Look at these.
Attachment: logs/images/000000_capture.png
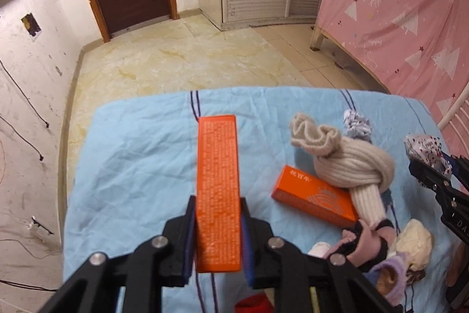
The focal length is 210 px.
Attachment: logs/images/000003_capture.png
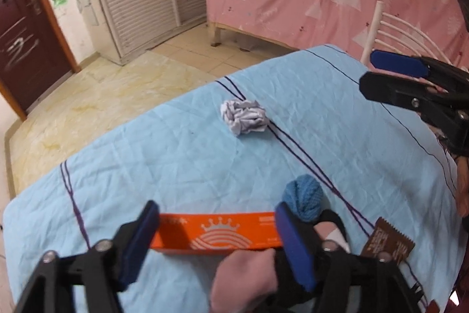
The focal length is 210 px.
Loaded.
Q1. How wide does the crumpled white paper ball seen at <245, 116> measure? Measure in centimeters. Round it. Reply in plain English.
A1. Roughly 4 cm.

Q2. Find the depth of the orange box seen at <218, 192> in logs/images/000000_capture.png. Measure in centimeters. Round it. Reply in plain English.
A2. 11 cm or so.

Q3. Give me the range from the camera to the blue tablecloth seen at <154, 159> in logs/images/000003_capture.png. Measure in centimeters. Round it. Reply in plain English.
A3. That's 18 cm.

